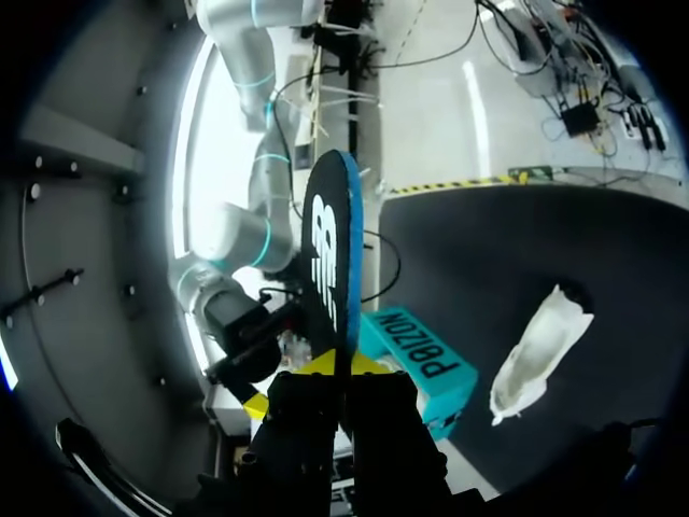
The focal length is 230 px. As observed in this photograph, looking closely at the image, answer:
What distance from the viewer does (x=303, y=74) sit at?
2.46m

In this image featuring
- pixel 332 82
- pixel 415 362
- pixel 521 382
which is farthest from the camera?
pixel 332 82

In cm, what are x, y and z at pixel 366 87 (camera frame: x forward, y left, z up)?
(241.8, -28.5, 243.7)

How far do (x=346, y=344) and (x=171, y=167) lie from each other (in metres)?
3.08

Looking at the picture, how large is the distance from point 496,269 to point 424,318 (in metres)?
0.31

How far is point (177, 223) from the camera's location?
219.6 centimetres

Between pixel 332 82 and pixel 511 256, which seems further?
pixel 332 82

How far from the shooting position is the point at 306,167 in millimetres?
2614

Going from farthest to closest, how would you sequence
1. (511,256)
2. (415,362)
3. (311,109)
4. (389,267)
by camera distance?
(311,109)
(389,267)
(415,362)
(511,256)

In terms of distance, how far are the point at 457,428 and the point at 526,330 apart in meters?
0.42

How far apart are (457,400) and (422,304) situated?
0.32 meters

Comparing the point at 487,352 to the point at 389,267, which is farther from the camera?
the point at 389,267

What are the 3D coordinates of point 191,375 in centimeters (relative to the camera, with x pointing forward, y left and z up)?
(259.8, 238.1, -169.8)

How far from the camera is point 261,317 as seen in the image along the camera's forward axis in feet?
0.82

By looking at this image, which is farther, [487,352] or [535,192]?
[487,352]

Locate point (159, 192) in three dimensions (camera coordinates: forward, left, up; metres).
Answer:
(2.068, 2.373, 0.931)

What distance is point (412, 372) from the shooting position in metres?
0.46

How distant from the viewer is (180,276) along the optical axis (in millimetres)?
295

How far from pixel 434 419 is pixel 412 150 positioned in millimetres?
2016

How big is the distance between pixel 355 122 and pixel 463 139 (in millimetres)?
2195

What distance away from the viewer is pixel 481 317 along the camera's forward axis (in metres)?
0.44

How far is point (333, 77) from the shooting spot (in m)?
2.48

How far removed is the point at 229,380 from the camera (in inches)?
6.96
